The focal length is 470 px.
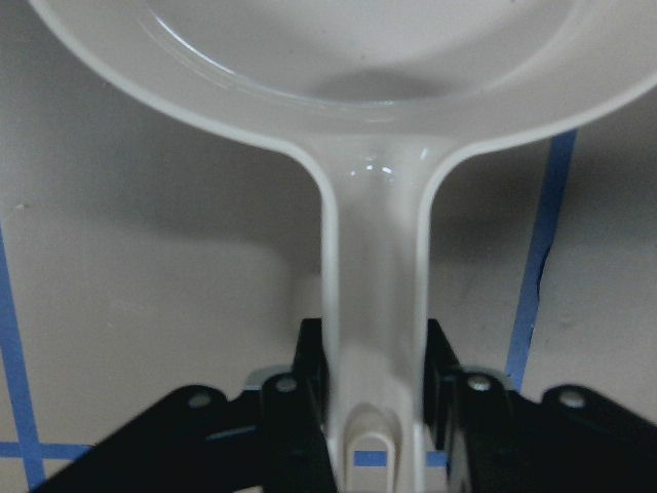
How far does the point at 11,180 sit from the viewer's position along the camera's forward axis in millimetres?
196

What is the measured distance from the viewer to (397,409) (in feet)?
0.497

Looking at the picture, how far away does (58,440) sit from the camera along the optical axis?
22.5 cm

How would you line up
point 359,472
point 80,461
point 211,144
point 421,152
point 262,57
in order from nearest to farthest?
point 80,461 → point 421,152 → point 262,57 → point 211,144 → point 359,472

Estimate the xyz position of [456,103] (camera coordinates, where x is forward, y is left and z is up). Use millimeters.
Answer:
(177, -46, 53)

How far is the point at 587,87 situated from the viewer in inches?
6.33

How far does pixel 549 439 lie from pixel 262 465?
5.7 cm

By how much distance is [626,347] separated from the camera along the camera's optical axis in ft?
0.740

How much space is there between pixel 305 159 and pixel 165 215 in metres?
0.084

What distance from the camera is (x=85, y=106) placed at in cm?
19.0

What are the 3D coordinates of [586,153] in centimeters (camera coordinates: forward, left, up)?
(20.3, -10.8, 3.9)

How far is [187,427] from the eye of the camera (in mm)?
94

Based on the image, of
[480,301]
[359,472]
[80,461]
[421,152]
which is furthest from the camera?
[359,472]

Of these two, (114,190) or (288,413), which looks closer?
(288,413)

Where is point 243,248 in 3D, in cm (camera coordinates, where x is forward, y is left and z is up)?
(20.6, 3.9, -0.1)

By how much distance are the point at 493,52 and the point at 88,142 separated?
0.532 ft

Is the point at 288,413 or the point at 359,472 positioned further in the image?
the point at 359,472

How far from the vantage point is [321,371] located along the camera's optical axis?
0.129 m

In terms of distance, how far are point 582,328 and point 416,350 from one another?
0.120m

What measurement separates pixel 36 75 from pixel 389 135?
0.467 feet

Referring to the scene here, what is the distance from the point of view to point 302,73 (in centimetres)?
17.6

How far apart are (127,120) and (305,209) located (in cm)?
8.0

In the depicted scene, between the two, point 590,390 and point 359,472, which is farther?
point 359,472
